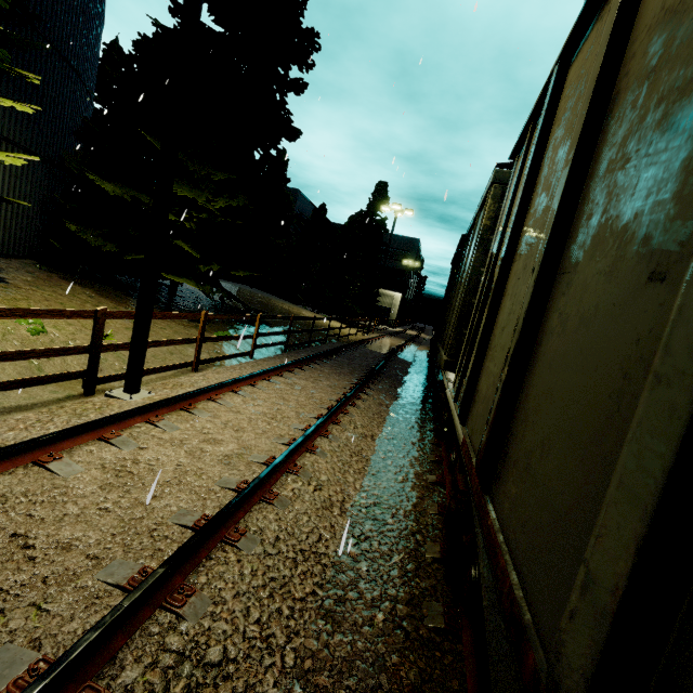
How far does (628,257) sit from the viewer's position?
101 centimetres

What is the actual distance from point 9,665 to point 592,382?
3.00 meters

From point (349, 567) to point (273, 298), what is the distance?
91.0 feet

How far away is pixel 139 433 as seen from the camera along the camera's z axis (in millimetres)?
4402

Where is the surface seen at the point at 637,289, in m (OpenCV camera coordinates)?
(0.78, -0.15, 0.93)

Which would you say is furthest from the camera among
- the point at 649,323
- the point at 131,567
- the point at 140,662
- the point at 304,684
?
the point at 131,567

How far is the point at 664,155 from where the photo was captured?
968 mm

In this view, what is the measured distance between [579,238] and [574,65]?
1.84 metres

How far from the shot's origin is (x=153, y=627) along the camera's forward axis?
2.14 meters

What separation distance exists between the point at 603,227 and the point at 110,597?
338 cm

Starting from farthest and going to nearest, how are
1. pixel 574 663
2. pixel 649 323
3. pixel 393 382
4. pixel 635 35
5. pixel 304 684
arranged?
pixel 393 382 > pixel 304 684 > pixel 635 35 > pixel 649 323 > pixel 574 663

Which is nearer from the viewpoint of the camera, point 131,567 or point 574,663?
point 574,663

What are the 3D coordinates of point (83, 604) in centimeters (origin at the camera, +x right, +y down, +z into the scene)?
(-166, 163, 219)

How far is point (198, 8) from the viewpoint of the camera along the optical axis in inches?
194

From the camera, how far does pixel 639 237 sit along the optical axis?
3.23 ft

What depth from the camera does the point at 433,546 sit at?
11.6 ft

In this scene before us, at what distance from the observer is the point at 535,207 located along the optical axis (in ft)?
7.89

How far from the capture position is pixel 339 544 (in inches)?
135

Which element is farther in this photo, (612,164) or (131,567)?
(131,567)

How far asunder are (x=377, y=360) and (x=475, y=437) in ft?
43.1

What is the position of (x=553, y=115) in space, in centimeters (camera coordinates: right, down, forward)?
(152, -170, 255)

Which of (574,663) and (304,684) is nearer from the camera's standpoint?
(574,663)

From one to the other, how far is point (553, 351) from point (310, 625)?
8.33 ft
